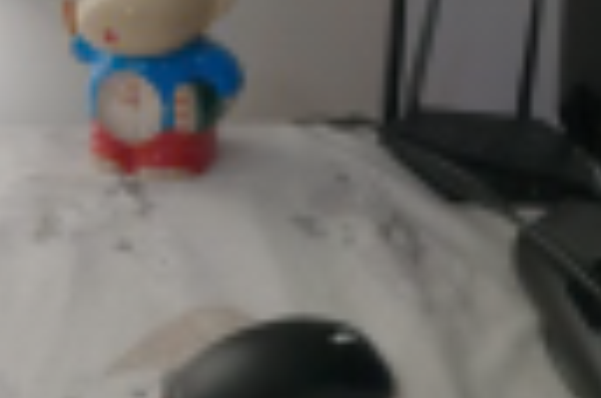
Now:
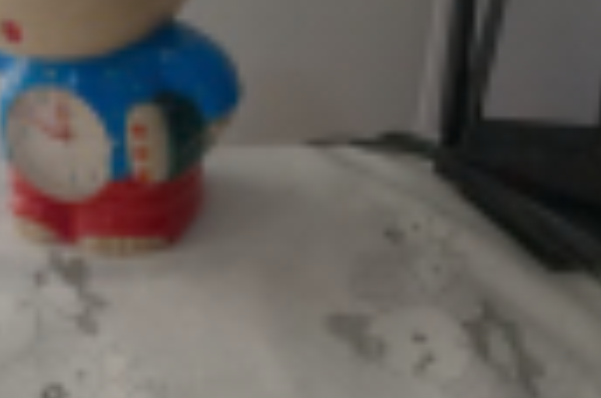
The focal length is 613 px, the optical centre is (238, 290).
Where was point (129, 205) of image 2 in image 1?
[171, 147]
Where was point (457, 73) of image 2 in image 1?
[393, 73]
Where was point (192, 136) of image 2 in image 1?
[213, 105]
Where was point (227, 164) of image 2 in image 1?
[234, 132]
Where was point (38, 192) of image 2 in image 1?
[112, 138]
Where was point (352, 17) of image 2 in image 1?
[337, 34]
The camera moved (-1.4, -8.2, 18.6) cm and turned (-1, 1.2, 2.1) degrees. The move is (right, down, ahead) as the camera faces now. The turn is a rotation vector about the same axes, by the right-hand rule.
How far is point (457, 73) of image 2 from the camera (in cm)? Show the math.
Match in image 1: (393, 73)
Lens distortion: too large to triangulate
Depth by eye ≈ 37.1 cm
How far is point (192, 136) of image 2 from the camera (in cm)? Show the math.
Match in image 1: (213, 105)
Lens distortion: too large to triangulate
Depth by eye ≈ 29.9 cm
